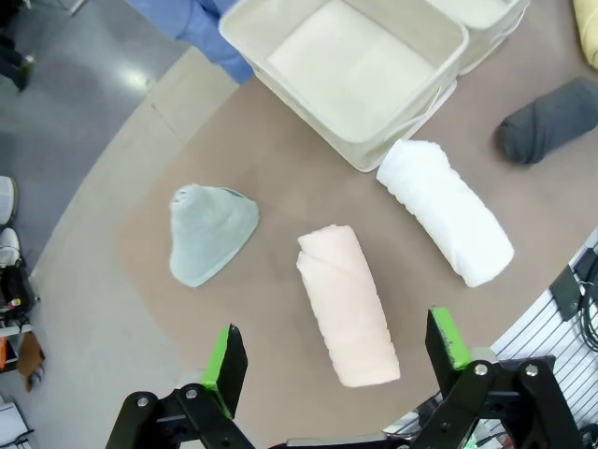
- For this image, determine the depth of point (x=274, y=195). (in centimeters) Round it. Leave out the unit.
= 53
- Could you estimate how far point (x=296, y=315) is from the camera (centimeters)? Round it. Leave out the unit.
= 52
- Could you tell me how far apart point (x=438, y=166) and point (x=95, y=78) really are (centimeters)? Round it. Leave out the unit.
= 229
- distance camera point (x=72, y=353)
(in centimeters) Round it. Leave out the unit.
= 181
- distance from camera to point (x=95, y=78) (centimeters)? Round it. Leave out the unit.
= 183
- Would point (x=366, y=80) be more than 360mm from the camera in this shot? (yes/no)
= yes
